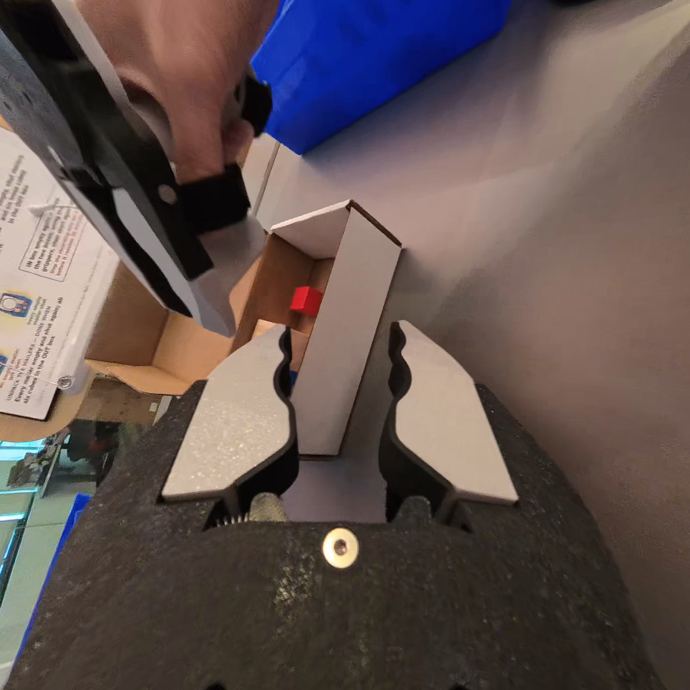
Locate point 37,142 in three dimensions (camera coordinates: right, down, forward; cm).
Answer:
(-12.7, -8.4, 12.0)

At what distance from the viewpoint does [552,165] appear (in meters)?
0.144

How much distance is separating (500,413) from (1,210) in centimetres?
48.6

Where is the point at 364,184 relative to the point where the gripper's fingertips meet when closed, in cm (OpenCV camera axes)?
(1.9, -13.7, 11.7)

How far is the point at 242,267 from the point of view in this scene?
0.539ft

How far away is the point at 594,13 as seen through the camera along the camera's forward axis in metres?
0.151

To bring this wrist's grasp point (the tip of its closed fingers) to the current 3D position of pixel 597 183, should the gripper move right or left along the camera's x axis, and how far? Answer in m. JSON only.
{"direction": "right", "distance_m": 0.113}

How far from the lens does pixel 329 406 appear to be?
179 millimetres

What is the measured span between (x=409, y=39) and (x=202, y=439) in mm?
295

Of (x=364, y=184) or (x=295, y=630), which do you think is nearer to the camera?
(x=295, y=630)

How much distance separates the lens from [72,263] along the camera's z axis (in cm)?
31.9

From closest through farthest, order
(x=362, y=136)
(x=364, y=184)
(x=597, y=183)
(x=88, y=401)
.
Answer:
(x=597, y=183)
(x=364, y=184)
(x=362, y=136)
(x=88, y=401)

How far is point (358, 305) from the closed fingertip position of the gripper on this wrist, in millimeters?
44

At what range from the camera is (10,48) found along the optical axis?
8.3cm

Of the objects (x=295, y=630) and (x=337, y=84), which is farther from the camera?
(x=337, y=84)

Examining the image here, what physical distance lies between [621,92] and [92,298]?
439 millimetres

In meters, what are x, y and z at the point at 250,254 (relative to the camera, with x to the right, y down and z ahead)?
(-0.054, -0.052, 0.166)

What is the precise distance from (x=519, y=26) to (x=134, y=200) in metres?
0.252

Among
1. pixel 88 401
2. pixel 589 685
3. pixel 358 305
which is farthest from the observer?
pixel 88 401

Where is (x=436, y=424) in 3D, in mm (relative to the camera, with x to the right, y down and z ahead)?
(25, 21, 78)

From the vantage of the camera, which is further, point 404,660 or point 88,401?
point 88,401

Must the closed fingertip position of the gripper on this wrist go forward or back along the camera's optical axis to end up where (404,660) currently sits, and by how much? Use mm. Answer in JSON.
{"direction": "back", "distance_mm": 105}

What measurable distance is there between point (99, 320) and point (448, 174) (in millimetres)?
298

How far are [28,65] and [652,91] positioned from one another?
0.227 meters

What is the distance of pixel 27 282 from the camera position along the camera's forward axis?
308mm

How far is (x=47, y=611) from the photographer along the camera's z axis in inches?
1.77

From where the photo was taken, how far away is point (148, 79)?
0.380 feet
